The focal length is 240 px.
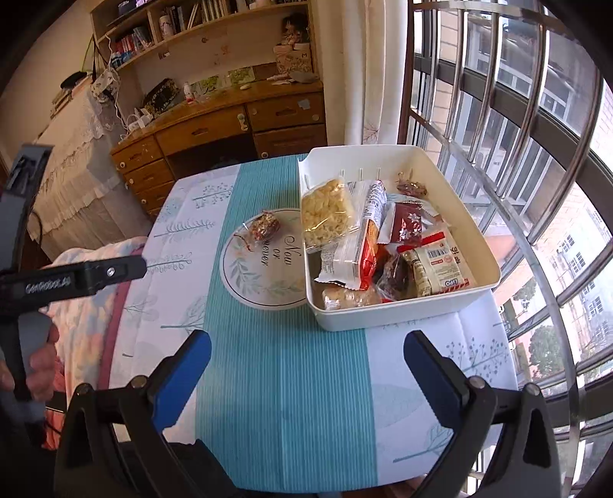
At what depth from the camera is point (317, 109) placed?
0.867m

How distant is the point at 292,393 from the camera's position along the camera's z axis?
0.257 m

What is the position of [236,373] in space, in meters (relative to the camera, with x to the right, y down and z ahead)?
(-0.093, 0.145, 0.276)

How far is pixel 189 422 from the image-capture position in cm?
23.6

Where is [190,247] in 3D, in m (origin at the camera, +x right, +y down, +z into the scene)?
(-0.226, -0.032, 0.413)

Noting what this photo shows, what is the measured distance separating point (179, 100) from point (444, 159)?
5.144ft

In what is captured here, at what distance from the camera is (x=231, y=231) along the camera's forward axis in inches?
16.59

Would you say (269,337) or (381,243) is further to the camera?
(269,337)

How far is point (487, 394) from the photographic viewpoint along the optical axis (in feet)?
0.179

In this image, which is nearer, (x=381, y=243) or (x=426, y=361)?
(x=426, y=361)

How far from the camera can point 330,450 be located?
210mm

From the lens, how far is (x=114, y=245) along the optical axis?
620 millimetres

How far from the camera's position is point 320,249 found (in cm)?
26.8

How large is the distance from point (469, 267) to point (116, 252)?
90.7cm

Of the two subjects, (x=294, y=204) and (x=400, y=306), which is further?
(x=294, y=204)

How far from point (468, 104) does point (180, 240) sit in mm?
1154

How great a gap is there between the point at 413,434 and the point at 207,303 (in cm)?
34.6

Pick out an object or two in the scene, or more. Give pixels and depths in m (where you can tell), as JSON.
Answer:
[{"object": "barcode", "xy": [437, 252], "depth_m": 0.262}, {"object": "dark red foil packet", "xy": [407, 227], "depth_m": 0.267}, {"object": "barred window", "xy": [536, 153]}, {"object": "worktop", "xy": [284, 402], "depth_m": 0.251}, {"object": "white rectangular plastic bin", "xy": [402, 318], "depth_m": 0.269}]
